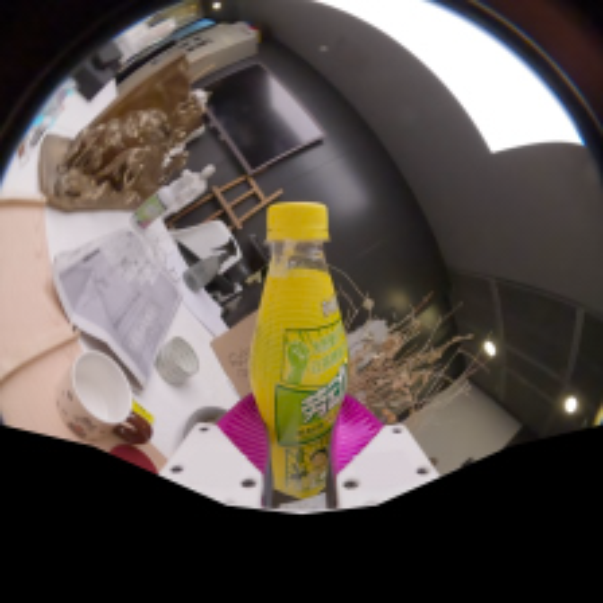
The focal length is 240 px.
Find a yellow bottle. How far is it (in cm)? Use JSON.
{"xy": [297, 362], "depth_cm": 10.0}
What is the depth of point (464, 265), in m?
2.194
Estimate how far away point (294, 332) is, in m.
0.099
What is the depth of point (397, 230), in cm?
241.8
